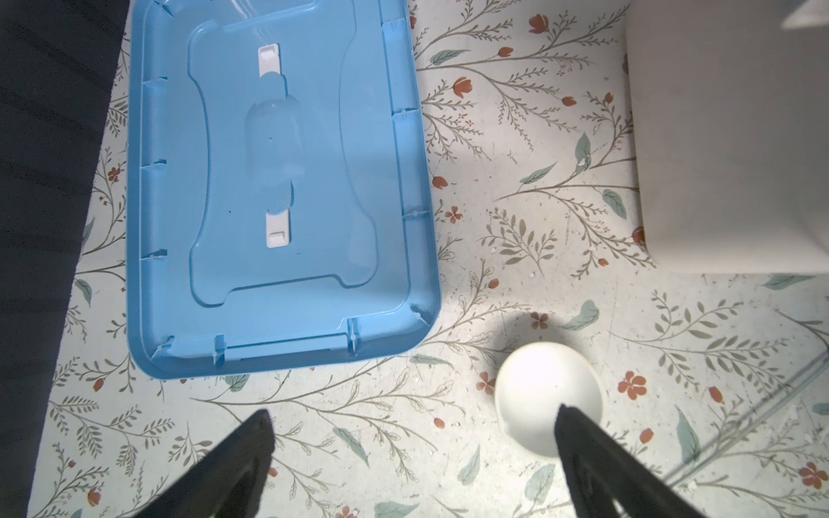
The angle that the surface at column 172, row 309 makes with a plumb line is 89 degrees.
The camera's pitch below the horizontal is 79 degrees.
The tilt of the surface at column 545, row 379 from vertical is 85 degrees.
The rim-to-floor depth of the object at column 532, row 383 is 0.016m.
